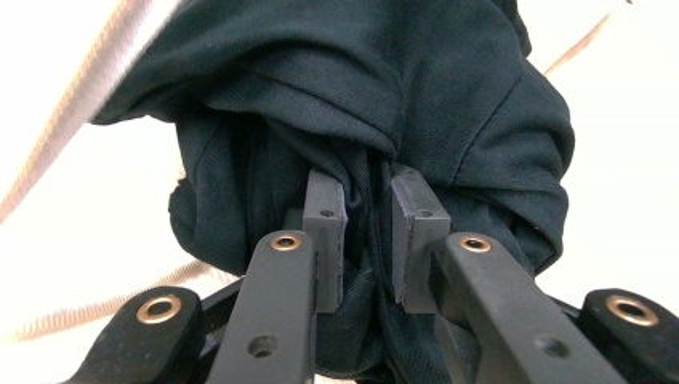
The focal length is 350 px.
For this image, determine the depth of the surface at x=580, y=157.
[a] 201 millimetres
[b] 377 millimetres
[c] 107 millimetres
a
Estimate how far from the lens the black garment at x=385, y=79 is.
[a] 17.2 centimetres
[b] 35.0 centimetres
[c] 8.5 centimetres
c
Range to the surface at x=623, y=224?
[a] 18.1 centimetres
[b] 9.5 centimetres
a
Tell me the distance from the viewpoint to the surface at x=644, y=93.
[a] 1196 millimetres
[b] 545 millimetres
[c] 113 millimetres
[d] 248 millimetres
d
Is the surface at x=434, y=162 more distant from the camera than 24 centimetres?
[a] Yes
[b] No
b
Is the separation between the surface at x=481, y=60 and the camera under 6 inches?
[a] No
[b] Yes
b
